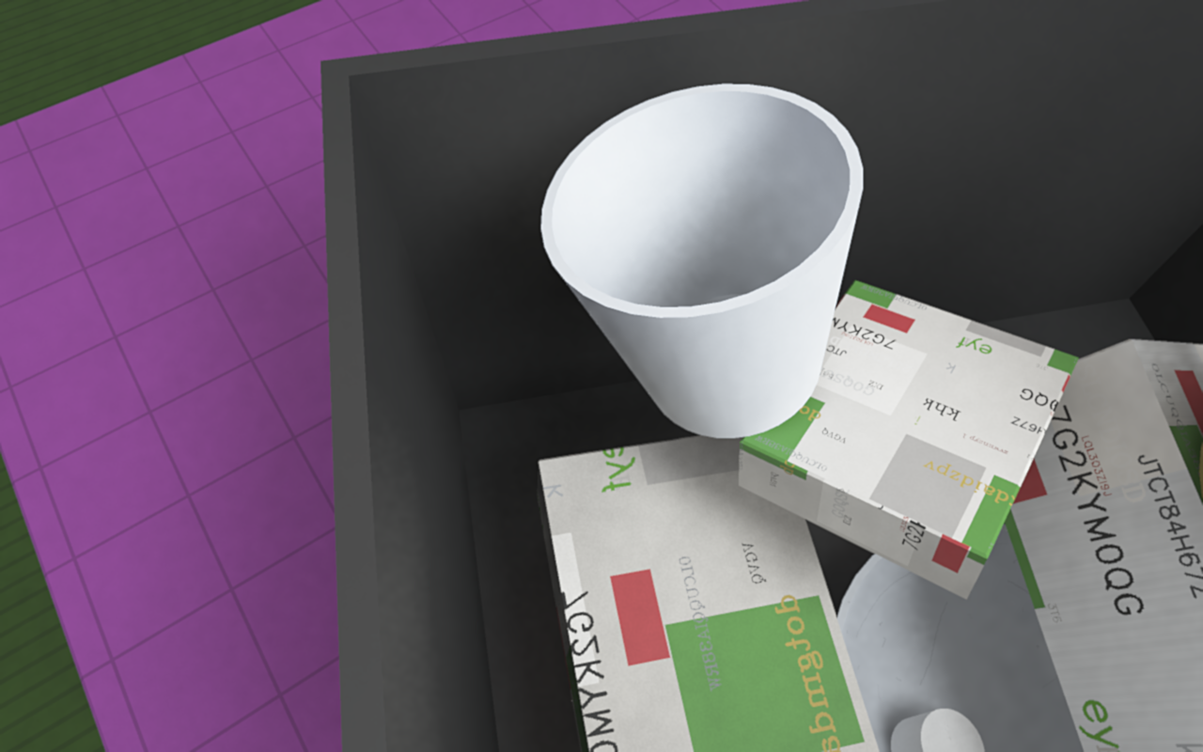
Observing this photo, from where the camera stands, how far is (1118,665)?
26.7 centimetres

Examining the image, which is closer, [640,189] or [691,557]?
[640,189]

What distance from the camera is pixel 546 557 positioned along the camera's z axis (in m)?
0.39

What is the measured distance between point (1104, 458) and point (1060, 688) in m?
0.14

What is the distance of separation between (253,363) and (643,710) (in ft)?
0.95

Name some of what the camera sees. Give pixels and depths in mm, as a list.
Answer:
- box (912,434): 254 mm

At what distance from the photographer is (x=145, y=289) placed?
0.47 m

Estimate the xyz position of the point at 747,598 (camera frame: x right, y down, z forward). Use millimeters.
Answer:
(55, 83, 304)

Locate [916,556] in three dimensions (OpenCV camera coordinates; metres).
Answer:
(0.095, 0.054, 0.245)

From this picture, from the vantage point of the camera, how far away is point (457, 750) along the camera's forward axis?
0.771 feet

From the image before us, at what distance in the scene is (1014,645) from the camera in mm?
367

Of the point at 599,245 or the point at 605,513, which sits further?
the point at 605,513

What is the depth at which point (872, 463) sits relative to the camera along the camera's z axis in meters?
0.25

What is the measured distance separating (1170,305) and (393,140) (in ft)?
1.35

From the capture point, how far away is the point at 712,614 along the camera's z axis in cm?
30.0

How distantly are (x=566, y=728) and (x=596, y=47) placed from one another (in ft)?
0.90

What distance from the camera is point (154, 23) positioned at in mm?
1623

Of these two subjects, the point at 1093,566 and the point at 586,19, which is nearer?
the point at 1093,566
